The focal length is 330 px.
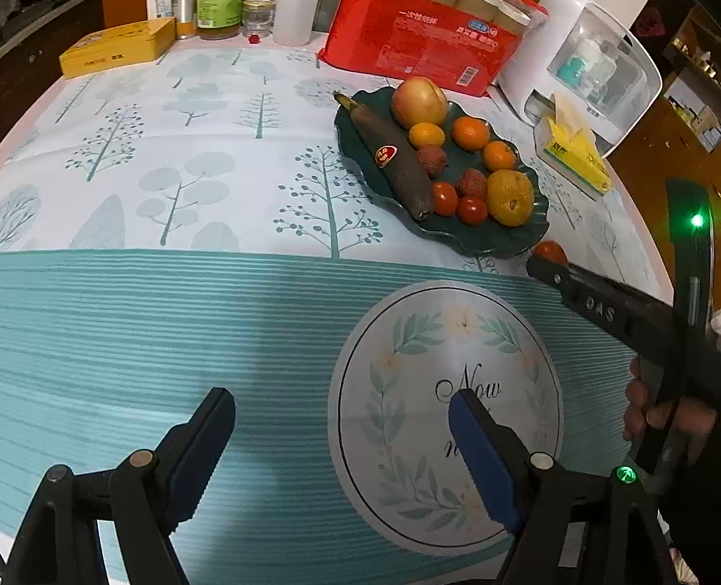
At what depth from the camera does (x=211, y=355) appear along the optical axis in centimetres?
18.0

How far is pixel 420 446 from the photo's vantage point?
0.625 feet

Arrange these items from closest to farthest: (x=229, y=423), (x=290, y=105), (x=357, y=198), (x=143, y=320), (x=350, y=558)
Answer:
(x=229, y=423)
(x=350, y=558)
(x=143, y=320)
(x=357, y=198)
(x=290, y=105)

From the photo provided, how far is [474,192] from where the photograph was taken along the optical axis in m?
0.276

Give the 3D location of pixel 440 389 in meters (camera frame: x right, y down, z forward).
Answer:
(0.055, 0.065, 0.212)

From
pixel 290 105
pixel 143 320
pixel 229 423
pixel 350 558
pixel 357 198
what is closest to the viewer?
pixel 229 423

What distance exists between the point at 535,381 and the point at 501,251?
11.3 cm

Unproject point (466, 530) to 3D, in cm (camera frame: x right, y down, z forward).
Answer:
(7.5, 15.9, 17.0)

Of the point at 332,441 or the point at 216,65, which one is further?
the point at 216,65

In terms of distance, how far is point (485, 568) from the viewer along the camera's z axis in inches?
6.21

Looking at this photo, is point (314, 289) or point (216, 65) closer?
point (314, 289)

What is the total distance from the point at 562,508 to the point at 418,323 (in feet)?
0.588

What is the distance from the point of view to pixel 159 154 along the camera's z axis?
0.238 meters

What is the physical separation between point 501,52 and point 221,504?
609mm

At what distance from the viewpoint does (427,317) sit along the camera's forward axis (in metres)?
0.234

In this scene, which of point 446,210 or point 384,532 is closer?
point 384,532

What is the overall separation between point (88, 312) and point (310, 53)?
45.3cm

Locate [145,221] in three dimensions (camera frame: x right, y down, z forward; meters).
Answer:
(-0.162, -0.056, 0.206)

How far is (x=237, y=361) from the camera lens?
184 mm

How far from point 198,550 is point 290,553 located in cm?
5.4

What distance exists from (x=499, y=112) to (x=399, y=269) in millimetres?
422

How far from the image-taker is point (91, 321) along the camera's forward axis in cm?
16.3

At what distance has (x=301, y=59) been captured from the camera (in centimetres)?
37.7
